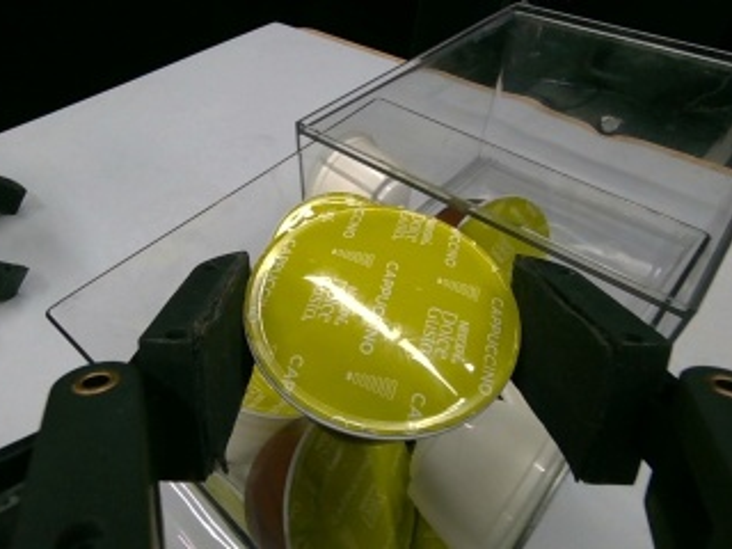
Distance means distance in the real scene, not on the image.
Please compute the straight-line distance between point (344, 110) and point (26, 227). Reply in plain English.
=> 0.243 m
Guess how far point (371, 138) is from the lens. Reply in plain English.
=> Depth: 0.228 m.
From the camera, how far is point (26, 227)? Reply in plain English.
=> Maybe 0.319 m.
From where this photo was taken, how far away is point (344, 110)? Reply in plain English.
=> Close to 0.219 m.
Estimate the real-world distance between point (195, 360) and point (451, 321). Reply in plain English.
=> That's roughly 0.042 m.
